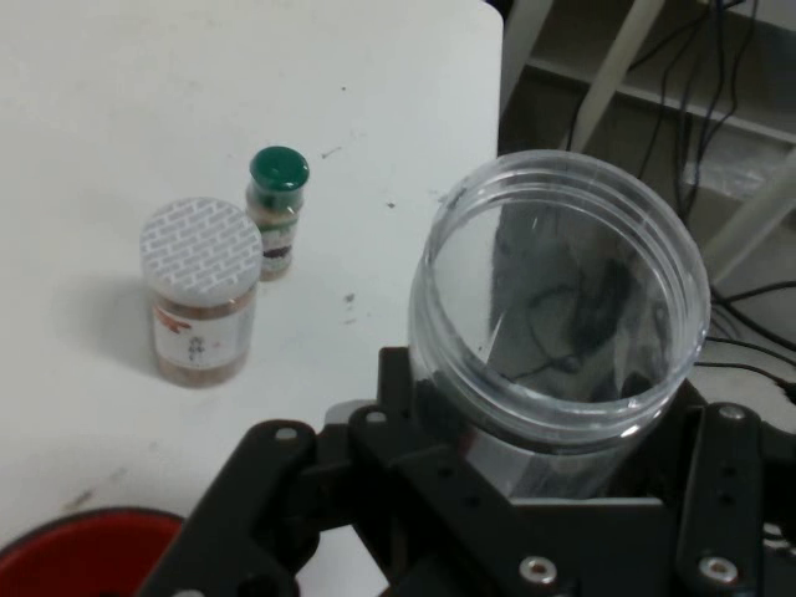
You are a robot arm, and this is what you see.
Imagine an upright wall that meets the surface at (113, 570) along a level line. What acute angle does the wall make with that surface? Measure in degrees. 29°
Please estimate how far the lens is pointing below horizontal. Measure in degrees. 55°
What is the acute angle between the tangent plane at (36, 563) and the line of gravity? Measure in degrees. 19°
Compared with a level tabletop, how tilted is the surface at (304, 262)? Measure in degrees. 0°
